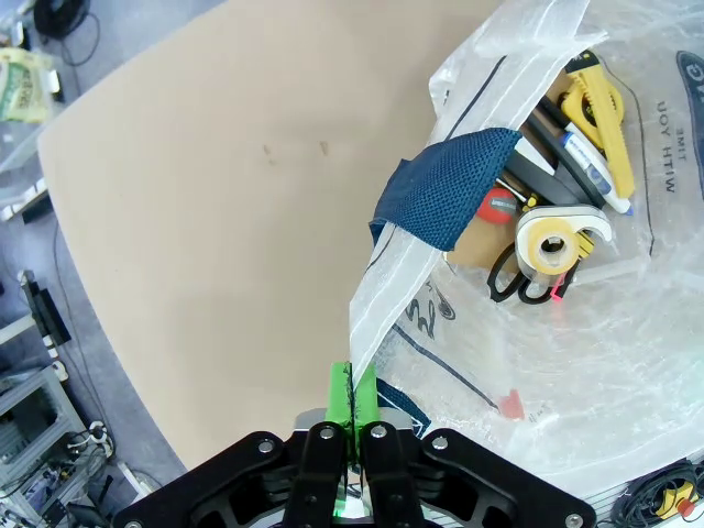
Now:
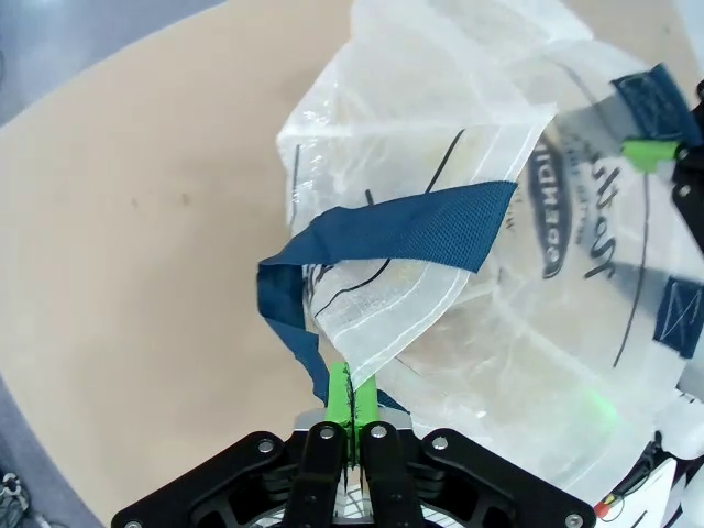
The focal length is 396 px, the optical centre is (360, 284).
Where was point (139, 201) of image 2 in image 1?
[266, 144]
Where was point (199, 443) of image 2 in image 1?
[313, 402]
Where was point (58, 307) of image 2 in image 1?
[170, 254]
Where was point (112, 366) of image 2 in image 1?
[227, 317]
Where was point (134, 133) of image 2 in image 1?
[260, 72]
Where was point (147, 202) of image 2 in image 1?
[276, 145]
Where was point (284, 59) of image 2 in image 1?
[424, 0]
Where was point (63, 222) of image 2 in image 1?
[178, 165]
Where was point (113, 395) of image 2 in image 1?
[225, 347]
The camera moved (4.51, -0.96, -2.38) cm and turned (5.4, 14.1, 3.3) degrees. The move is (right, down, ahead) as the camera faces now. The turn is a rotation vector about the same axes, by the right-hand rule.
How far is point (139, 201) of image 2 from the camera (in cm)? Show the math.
In image 1: (266, 144)
Lens distortion: too large to triangulate
Depth by eye ≈ 37.0 cm
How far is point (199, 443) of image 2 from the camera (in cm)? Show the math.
In image 1: (313, 402)
Lens distortion: too large to triangulate
Depth by eye ≈ 44.1 cm
